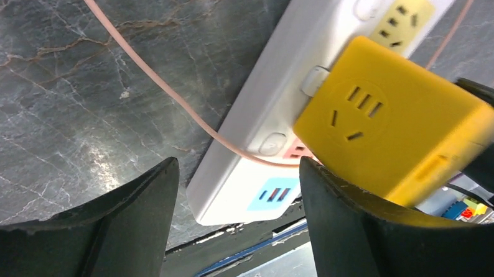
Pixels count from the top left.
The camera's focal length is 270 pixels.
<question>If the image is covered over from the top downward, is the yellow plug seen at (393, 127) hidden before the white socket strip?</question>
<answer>no</answer>
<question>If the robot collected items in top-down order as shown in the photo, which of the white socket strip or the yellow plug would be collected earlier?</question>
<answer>the white socket strip</answer>
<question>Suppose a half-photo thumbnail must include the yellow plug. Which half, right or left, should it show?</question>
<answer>right</answer>
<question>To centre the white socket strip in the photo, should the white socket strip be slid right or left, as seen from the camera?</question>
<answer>left</answer>
